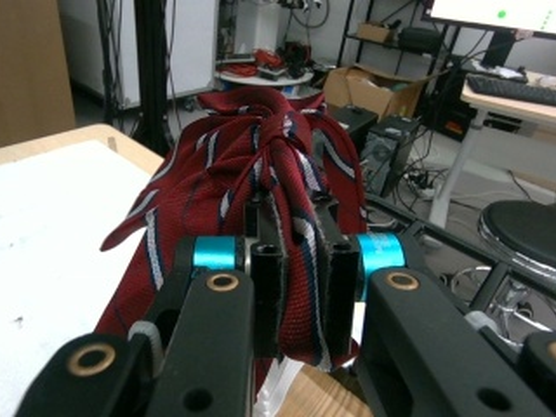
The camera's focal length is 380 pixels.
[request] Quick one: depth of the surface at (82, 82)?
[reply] 222.7 cm from the camera.
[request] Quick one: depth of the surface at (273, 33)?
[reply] 294.9 cm from the camera.
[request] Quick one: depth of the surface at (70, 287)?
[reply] 37.3 cm from the camera.
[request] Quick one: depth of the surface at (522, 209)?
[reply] 109.1 cm from the camera.
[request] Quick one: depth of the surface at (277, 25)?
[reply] 293.8 cm from the camera.
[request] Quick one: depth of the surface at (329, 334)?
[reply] 8.9 cm from the camera.
